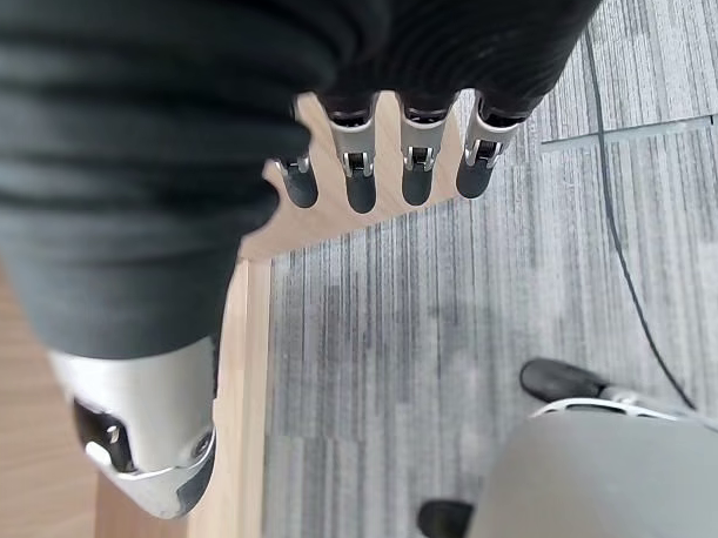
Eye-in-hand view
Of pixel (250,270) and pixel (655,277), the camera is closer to pixel (655,277).
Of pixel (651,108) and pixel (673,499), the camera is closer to pixel (673,499).
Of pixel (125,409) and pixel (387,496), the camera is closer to pixel (125,409).
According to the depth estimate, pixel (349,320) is sixty-eight centimetres from the camera.
